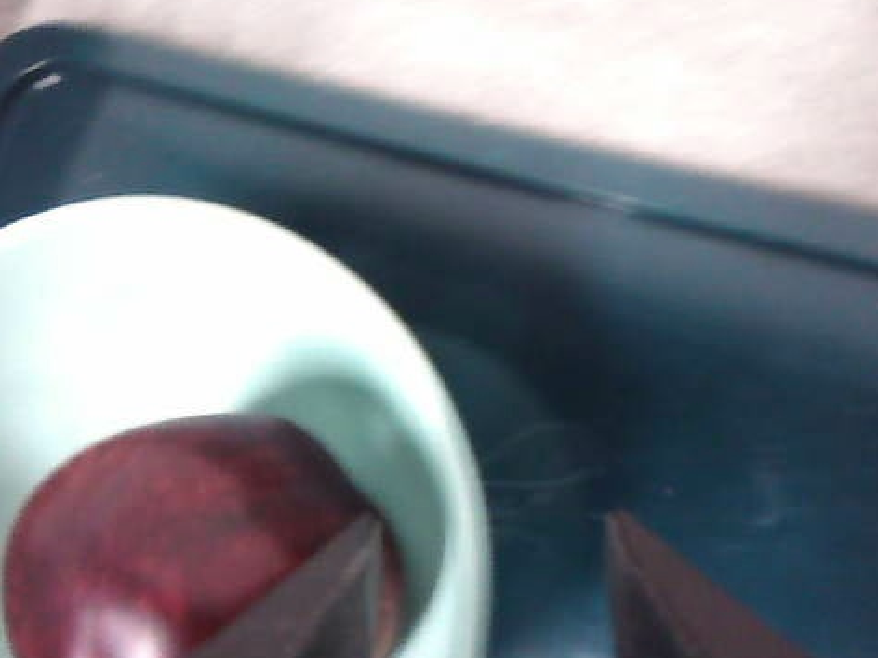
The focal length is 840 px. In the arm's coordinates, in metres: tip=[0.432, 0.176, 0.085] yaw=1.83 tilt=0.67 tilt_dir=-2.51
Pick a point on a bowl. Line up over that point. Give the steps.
Bowl: at (159, 289)
Spot straight below the gripper: (495, 542)
Gap right in the image ≈ -0.070 m
Gap up in the image ≈ 0.047 m
Image right, in the arm's axes = (cos(yaw), sin(yaw)) = (cos(1.83), sin(1.83)) = (-0.256, 0.967)
Image up, in the arm's axes = (-sin(yaw), cos(yaw)) = (-0.967, -0.256)
Move = gap right · image right + gap up · image up = -0.070 · (-0.256, 0.967) + 0.047 · (-0.967, -0.256) = (-0.028, -0.080) m
Goal = tip + move = (0.432, 0.176) + (-0.028, -0.080) = (0.404, 0.096) m
Distance to move = √((-0.028)² + (-0.080)²) = 0.085 m
Lined up to begin with (within 0.02 m)? 0.085 ≥ 0.02, so no
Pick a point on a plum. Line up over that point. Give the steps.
Plum: at (186, 558)
Spot straight below the gripper: (495, 542)
Gap right in the image ≈ -0.044 m
Gap up in the image ≈ -0.003 m
Image right, in the arm's axes = (cos(yaw), sin(yaw)) = (cos(1.83), sin(1.83)) = (-0.256, 0.967)
Image up, in the arm's axes = (-sin(yaw), cos(yaw)) = (-0.967, -0.256)
Move = gap right · image right + gap up · image up = -0.044 · (-0.256, 0.967) + (-0.003) · (-0.967, -0.256) = (0.014, -0.042) m
Goal = tip + move = (0.432, 0.176) + (0.014, -0.042) = (0.446, 0.134) m
Distance to move = √(0.014² + (-0.042)²) = 0.044 m
Lined up to begin with (within 0.02 m)? 0.044 ≥ 0.02, so no
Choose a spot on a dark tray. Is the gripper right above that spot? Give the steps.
Dark tray: at (754, 398)
Spot straight below the gripper: (495, 542)
Gap right in the image ≈ 0.039 m
Gap up in the image ≈ 0.029 m
Image right, in the arm's axes = (cos(yaw), sin(yaw)) = (cos(1.83), sin(1.83)) = (-0.256, 0.967)
Image up, in the arm's axes = (-sin(yaw), cos(yaw)) = (-0.967, -0.256)
Move = gap right · image right + gap up · image up = 0.039 · (-0.256, 0.967) + 0.029 · (-0.967, -0.256) = (-0.038, 0.030) m
Goal = tip + move = (0.432, 0.176) + (-0.038, 0.030) = (0.394, 0.206) m
Distance to move = √((-0.038)² + 0.030²) = 0.048 m
Lined up (within 0.02 m)? 0.048 ≥ 0.02, so no
